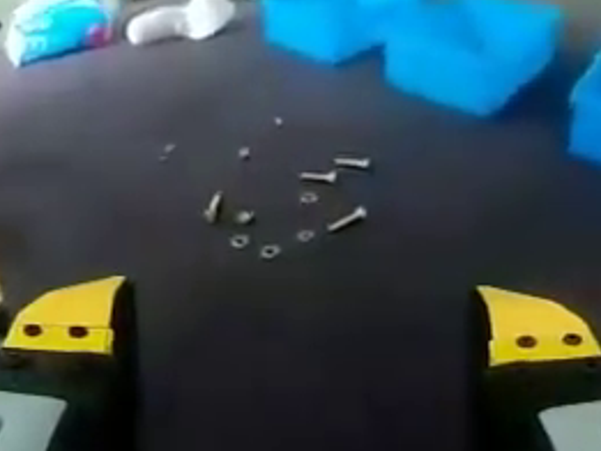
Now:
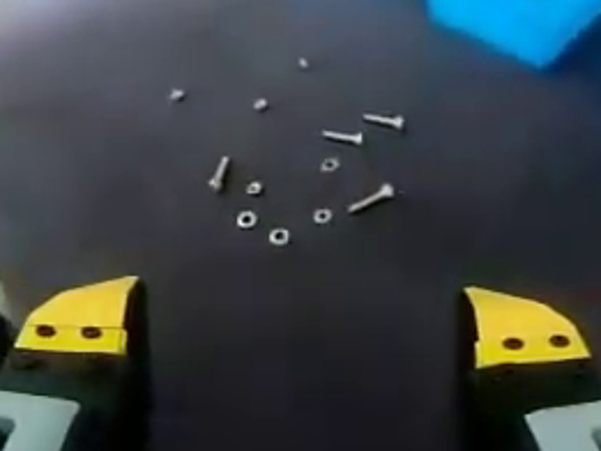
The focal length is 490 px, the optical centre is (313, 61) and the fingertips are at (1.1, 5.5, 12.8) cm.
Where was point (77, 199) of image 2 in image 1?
[78, 232]
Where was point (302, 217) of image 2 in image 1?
[289, 237]
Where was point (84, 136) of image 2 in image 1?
[78, 185]
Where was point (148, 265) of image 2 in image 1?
[141, 277]
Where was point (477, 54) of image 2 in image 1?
[431, 110]
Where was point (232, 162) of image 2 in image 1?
[224, 197]
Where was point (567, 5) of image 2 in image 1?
[508, 63]
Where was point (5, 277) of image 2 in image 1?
out of view
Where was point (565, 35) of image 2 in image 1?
[508, 89]
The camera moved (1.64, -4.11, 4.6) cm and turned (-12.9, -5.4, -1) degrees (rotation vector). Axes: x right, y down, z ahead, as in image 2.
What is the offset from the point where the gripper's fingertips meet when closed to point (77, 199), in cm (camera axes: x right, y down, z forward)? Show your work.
In image 1: (78, 232)
Lens distortion: too large to triangulate
Depth by eye ≈ 26.4 cm
Right of the camera ≈ -14.3 cm
Down from the camera ≈ 8.3 cm
From the fingertips = (right, down, depth) − fingertips = (-14.3, 8.3, 26.4) − (1.1, 5.5, 12.8) = (-15.4, 2.8, 13.6) cm
If I closed now, would that point be between the fingertips? no
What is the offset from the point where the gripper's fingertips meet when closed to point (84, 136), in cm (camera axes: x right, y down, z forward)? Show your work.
In image 1: (78, 185)
Lens distortion: too large to triangulate
Depth by eye ≈ 30.9 cm
Right of the camera ≈ -15.8 cm
Down from the camera ≈ 5.2 cm
From the fingertips = (right, down, depth) − fingertips = (-15.8, 5.2, 30.9) − (1.1, 5.5, 12.8) = (-16.9, -0.3, 18.1) cm
If I closed now, would that point be between the fingertips? no
